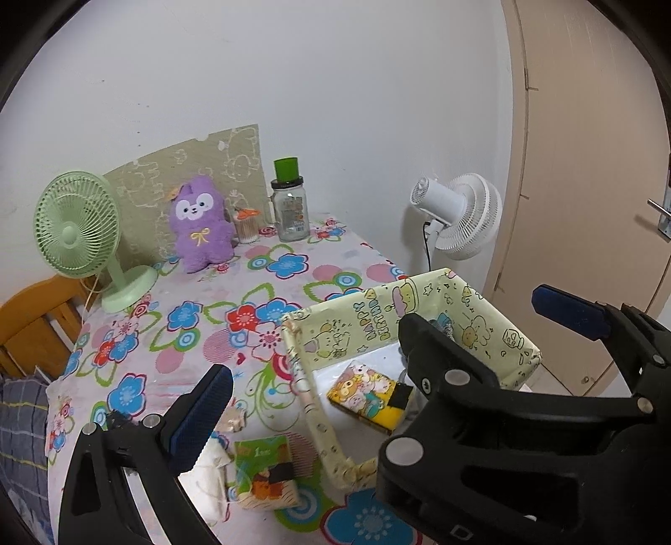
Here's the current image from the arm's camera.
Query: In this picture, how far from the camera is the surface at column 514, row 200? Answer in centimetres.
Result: 91.4 cm
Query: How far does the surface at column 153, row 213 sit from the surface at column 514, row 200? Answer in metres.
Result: 1.346 m
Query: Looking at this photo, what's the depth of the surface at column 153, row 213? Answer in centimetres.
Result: 50.7 cm
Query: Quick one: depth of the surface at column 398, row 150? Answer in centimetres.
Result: 70.1 cm
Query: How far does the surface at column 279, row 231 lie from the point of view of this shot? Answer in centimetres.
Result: 55.9 cm
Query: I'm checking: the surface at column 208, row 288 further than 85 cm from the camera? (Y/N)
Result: N
